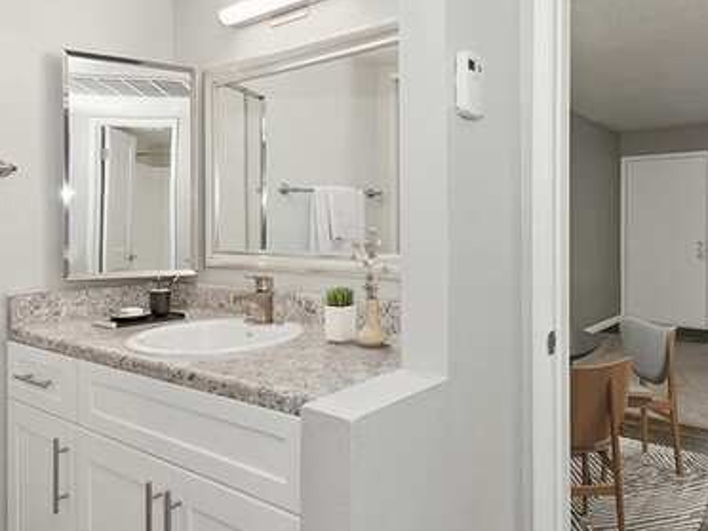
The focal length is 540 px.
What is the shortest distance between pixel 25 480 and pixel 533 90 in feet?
6.37

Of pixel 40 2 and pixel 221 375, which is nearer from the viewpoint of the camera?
pixel 221 375

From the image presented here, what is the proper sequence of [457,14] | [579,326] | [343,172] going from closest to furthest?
[457,14] → [343,172] → [579,326]

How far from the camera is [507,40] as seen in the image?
3.96ft

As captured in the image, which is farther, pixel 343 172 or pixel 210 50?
pixel 210 50

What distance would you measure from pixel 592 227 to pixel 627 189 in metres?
1.10

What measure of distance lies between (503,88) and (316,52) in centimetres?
91

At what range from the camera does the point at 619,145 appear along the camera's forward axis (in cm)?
630

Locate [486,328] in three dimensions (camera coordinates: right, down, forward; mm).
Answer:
(297, 138, 1179)

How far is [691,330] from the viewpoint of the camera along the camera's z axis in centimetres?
585

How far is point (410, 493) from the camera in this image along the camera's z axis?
1.02 meters

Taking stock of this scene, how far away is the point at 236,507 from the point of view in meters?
1.19

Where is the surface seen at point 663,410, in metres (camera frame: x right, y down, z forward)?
(1.51, 0.70, 2.50)

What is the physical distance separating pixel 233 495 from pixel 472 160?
861 millimetres

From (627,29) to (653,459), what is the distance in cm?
245

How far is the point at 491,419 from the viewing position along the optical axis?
1.22 m

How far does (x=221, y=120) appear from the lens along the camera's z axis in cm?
224

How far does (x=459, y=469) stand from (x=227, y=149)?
5.17 ft

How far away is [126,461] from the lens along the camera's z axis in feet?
4.86

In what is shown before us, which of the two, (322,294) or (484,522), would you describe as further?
(322,294)

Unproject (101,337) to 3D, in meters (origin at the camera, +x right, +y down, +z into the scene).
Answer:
(-0.73, 0.21, 1.72)

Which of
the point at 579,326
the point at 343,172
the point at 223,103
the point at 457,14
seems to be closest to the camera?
the point at 457,14

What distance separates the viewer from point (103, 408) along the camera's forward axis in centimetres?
155
